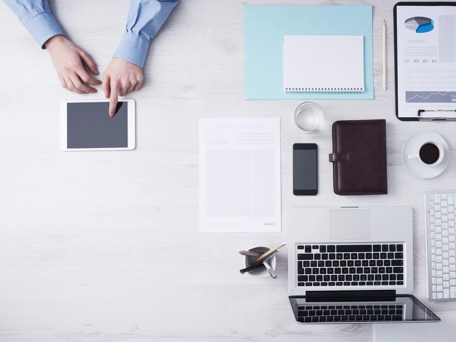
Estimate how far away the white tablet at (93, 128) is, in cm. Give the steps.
Edge pixels: (60, 125), (135, 125)
True span parallel to the image plane ≈ 23.9 cm
Span in pixels = 135 - 60 = 75 px
Focal length ≈ 290 px
Distance from the camera = focal length · true span / span in pixels = 290 · 23.9 / 75 = 92.4 cm
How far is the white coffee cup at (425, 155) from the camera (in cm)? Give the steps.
Edge pixels: (407, 155), (443, 155)
True span parallel to the image plane ≈ 11.0 cm
Span in pixels = 443 - 407 = 36 px
Distance from the camera = focal length · true span / span in pixels = 290 · 11.0 / 36 = 88.6 cm
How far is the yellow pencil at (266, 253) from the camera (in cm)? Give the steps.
Edge pixels: (251, 265), (285, 242)
True span parallel to the image plane ≈ 11.6 cm
Span in pixels = √((285 - 251)² + (265 - 242)²) = 41 px
Distance from the camera = focal length · true span / span in pixels = 290 · 11.6 / 41 = 82.0 cm
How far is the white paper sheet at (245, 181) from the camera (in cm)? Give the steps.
Edge pixels: (240, 118), (240, 232)
True span parallel to the image plane ≈ 36.1 cm
Span in pixels = 232 - 118 = 114 px
Distance from the camera = focal length · true span / span in pixels = 290 · 36.1 / 114 = 91.8 cm
